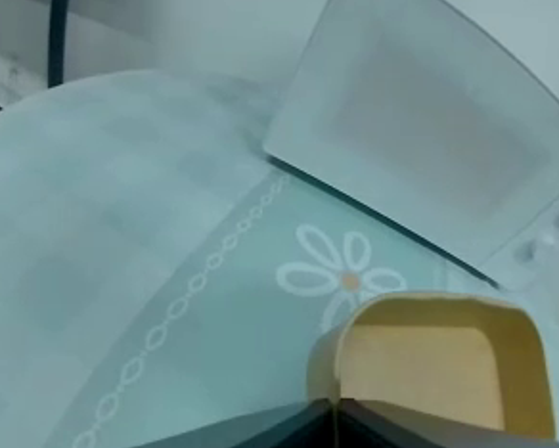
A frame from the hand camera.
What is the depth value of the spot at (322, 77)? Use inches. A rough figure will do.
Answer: ~11 inches
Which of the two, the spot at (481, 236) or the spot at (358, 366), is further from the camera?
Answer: The spot at (481, 236)
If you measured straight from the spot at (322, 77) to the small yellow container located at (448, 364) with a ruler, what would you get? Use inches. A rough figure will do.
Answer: ~11 inches
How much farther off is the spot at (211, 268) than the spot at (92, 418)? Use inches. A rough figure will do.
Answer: ~4 inches
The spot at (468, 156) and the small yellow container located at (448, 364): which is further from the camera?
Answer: The spot at (468, 156)
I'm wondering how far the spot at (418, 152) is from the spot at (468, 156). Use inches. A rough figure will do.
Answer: ~2 inches
